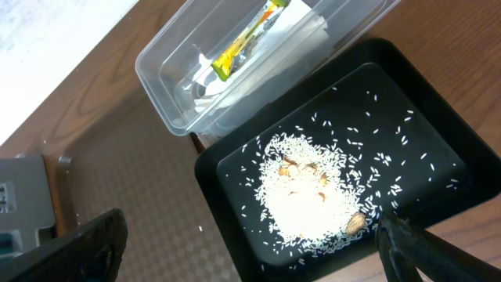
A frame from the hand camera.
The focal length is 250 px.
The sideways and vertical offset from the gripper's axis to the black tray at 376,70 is 15.0 cm right and 2.2 cm up.
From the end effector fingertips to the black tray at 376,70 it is 27.9 cm.
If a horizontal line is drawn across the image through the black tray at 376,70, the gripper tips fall below it.
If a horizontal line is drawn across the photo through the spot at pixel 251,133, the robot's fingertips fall below it.
